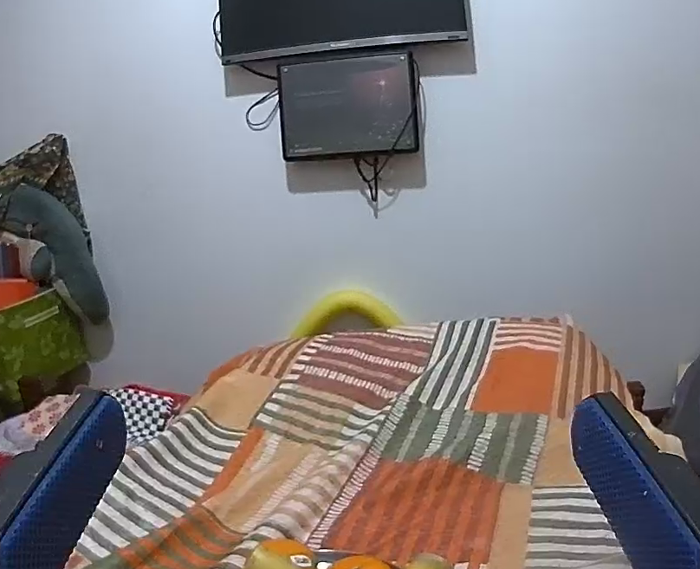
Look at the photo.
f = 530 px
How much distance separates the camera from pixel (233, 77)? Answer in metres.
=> ~1.53 m
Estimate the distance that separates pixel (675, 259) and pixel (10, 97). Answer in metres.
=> ~2.41 m
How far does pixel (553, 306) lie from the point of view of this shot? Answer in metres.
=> ~1.55 m
